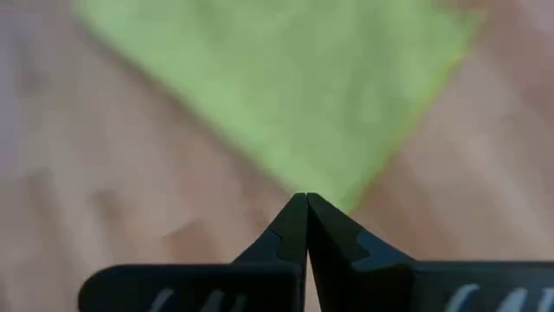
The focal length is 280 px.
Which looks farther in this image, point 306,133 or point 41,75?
point 41,75

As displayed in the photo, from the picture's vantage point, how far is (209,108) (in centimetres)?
21.9

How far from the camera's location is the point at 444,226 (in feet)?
0.570

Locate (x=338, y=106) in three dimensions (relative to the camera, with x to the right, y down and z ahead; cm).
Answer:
(4.0, -3.6, 19.6)

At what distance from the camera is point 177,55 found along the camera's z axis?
0.758 feet

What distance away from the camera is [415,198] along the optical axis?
0.588ft

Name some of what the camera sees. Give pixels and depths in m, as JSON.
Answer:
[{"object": "towel", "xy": [277, 78], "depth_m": 0.209}]

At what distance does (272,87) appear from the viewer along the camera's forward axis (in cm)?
20.9

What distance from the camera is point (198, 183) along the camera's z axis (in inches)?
8.50

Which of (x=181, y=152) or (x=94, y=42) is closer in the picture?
(x=181, y=152)

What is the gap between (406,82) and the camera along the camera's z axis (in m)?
0.187

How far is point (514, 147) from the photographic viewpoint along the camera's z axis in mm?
168

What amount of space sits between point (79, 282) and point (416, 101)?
0.299 m

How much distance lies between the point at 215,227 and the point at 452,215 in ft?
0.524

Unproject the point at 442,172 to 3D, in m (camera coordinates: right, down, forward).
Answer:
(0.102, 0.010, 0.177)

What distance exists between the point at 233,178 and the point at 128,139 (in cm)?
10.1

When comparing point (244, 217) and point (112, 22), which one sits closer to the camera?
point (244, 217)

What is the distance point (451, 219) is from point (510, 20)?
13.1 cm
